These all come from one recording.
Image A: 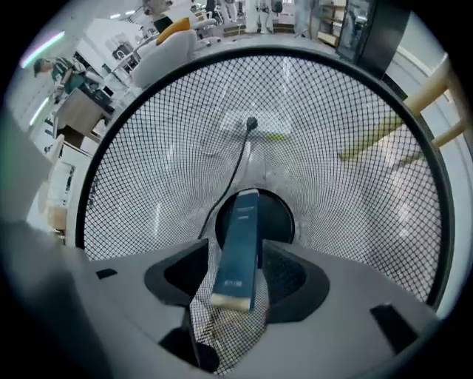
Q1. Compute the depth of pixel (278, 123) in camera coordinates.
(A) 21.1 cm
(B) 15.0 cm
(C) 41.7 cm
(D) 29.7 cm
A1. (D) 29.7 cm

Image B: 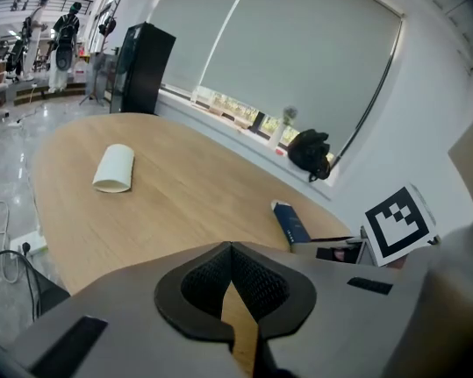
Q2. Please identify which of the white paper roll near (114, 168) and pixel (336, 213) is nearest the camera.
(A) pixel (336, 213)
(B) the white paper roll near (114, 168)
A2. (B) the white paper roll near (114, 168)

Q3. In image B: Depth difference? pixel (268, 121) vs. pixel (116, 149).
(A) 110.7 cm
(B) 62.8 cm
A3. (A) 110.7 cm

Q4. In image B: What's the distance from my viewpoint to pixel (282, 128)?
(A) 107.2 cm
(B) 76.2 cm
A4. (A) 107.2 cm

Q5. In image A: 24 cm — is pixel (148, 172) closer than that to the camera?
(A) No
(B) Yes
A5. (A) No

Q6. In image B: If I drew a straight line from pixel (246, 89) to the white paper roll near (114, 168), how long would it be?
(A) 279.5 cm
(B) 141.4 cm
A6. (B) 141.4 cm

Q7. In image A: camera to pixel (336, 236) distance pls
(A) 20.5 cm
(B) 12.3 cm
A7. (A) 20.5 cm

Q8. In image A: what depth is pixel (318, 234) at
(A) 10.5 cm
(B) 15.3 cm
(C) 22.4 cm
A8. (C) 22.4 cm

